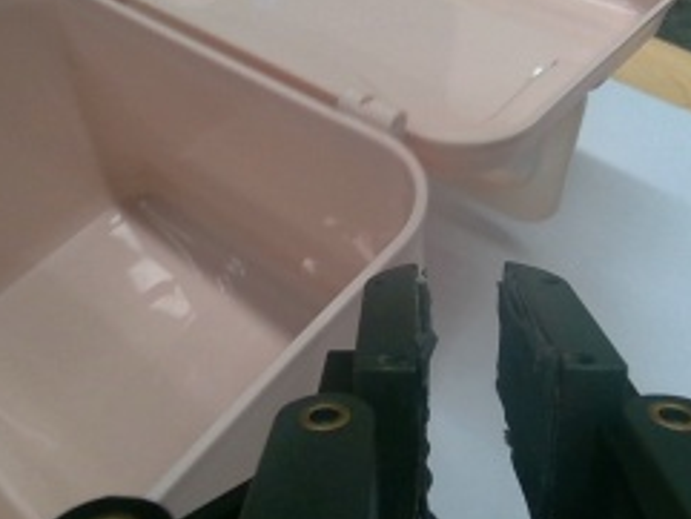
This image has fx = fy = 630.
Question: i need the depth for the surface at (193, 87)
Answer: Depth: 23.4 centimetres.

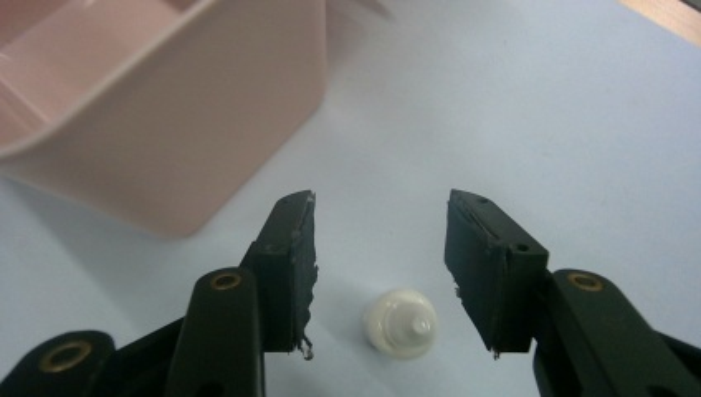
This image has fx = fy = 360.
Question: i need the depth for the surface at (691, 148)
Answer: Depth: 24.6 centimetres.

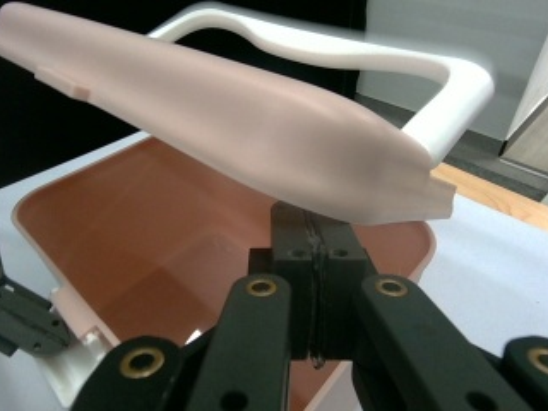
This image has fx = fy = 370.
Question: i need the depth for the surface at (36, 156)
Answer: Depth: 72.2 centimetres.

